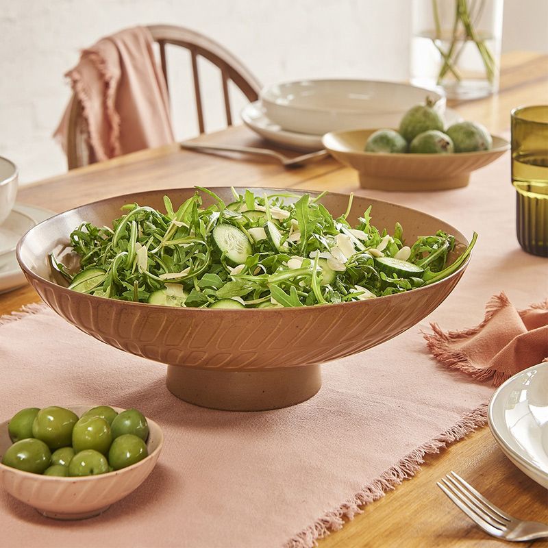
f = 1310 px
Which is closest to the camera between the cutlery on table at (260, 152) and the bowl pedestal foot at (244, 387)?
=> bowl pedestal foot
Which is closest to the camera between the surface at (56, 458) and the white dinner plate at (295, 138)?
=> surface at (56, 458)
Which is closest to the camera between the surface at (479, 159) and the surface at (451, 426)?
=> surface at (451, 426)
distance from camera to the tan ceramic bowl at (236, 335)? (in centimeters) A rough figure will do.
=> 95
